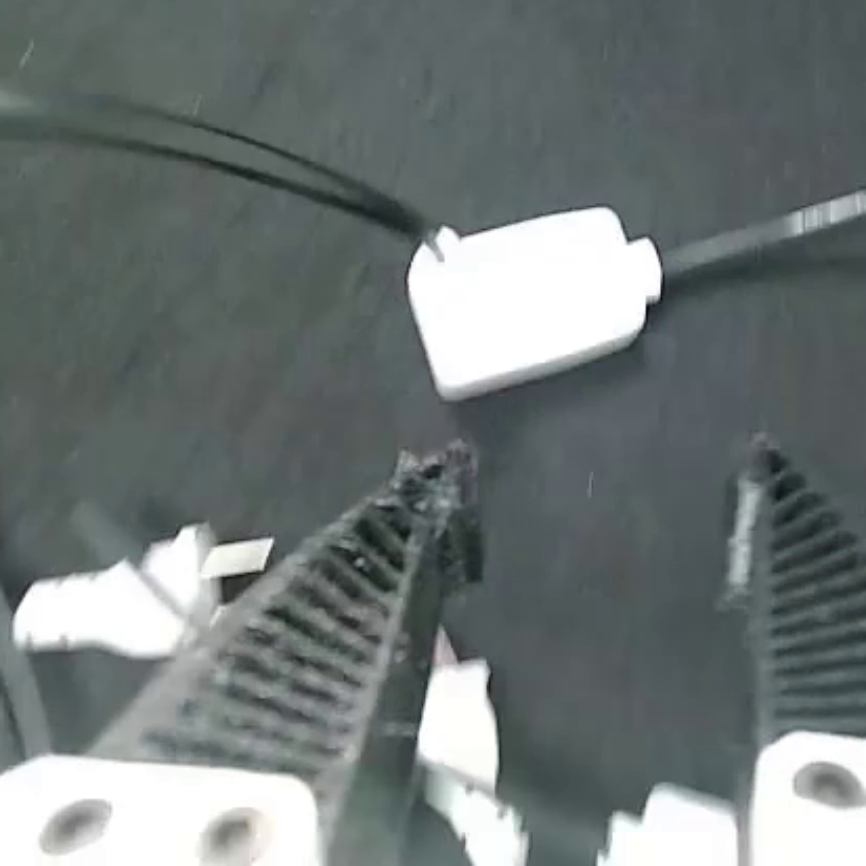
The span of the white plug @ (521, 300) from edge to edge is 3.4 cm.
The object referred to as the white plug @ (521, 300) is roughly 5.7 cm long.
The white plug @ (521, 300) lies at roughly 20.3 cm from the camera.
